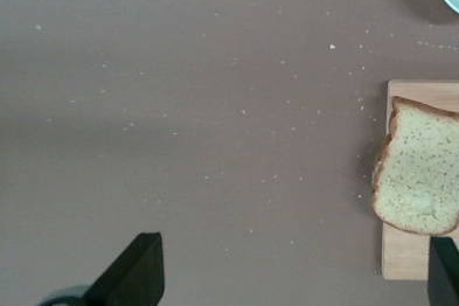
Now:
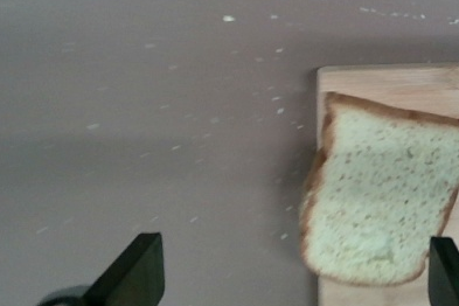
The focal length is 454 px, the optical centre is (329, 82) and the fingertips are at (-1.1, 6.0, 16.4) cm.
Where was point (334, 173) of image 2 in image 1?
[396, 150]
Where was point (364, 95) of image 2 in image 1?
[418, 99]
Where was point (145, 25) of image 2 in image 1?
[280, 49]
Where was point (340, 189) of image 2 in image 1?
[400, 161]
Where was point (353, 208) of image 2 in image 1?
[408, 175]
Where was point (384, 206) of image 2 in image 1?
[430, 175]
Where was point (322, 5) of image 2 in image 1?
[393, 39]
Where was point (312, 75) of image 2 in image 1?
[384, 85]
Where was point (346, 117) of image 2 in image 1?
[405, 112]
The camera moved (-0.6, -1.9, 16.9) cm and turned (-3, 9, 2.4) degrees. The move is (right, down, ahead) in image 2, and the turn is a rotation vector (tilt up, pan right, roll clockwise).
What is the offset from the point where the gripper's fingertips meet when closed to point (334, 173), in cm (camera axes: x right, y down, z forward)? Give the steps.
In image 1: (396, 150)
Lens distortion: small
With the camera's turn undone = (396, 150) rotated by (3, -9, -2.4) degrees = (326, 124)
Disparity in y = 124 - 173 = -49 px
Pixels from centre = 124 - 82 = 42 px
Depth = (focal length · move down - pixels from centre · move ahead) / disparity = (454 · (-1.9) - 42 · 16.9) / (-49) = (-862.6 - 709.8) / (-49) = -1572.4 / (-49) = 32.1 cm
Right of the camera = (x - centre x) · depth / focal length = (334 - 329) · 32.1 / 454 = 0.4 cm
Down from the camera = (y - centre y) · depth / focal length = (173 - 82) · 32.1 / 454 = 6.4 cm
Offset = (right, down, depth) - fingertips = (0.4, 6.4, 32.1) - (-1.1, 6.0, 16.4) = (1.5, 0.4, 15.7) cm
Would the fingertips close on that exact spot? no
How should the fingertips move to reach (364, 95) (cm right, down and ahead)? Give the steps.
In image 1: (418, 99)
Lens distortion: small
With the camera's turn undone = (418, 99) rotated by (3, -9, -2.4) degrees = (346, 73)
Disparity in y = 73 - 95 = -22 px
Pixels from centre = 73 - 82 = -9 px
Depth = (focal length · move down - pixels from centre · move ahead) / disparity = (454 · (-1.9) - (-9) · 16.9) / (-22) = (-862.6 - (-152.1)) / (-22) = -710.5 / (-22) = 32.3 cm
Right of the camera = (x - centre x) · depth / focal length = (364 - 329) · 32.3 / 454 = 2.5 cm
Down from the camera = (y - centre y) · depth / focal length = (95 - 82) · 32.3 / 454 = 0.9 cm
Offset = (right, down, depth) - fingertips = (2.5, 0.9, 32.3) - (-1.1, 6.0, 16.4) = (3.6, -5.1, 15.9) cm
Would the fingertips close on that exact spot? no
